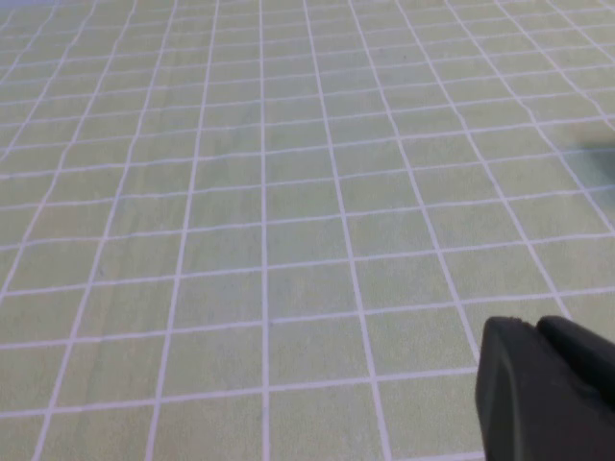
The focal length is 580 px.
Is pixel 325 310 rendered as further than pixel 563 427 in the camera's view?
Yes

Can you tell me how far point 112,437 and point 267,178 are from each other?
0.636ft

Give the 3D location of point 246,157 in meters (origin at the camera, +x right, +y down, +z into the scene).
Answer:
(-0.041, -0.056, 0.407)

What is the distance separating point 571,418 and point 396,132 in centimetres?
36.4

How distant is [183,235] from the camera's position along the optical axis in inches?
13.65

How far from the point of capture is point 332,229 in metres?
0.344

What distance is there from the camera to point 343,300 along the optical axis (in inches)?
11.84

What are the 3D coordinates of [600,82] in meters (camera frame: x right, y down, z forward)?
(0.232, -0.123, 0.458)

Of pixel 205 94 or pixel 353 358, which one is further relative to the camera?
pixel 205 94

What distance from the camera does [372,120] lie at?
0.436m

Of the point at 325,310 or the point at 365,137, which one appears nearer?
the point at 325,310

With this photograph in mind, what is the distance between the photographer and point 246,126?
0.440m

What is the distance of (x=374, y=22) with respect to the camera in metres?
0.579

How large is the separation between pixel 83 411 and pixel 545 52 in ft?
1.507

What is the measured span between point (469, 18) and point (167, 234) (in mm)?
393

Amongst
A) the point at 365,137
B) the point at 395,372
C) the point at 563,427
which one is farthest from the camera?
the point at 365,137

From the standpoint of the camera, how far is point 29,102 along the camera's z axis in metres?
0.491

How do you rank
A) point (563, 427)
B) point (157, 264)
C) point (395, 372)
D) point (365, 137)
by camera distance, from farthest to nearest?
point (365, 137) → point (157, 264) → point (395, 372) → point (563, 427)

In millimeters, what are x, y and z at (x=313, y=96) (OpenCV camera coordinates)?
(8, -115, 470)

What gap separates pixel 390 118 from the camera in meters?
0.436

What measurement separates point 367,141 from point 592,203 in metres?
0.150

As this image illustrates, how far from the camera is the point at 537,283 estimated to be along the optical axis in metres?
0.302

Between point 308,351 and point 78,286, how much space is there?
0.444ft
